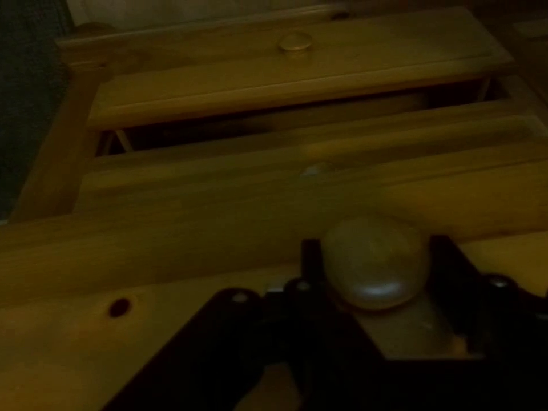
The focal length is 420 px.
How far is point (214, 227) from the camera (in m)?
0.197
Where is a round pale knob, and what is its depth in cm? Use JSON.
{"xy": [294, 43], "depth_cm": 56.4}
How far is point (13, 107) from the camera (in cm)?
78.7
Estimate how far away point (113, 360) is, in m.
0.166
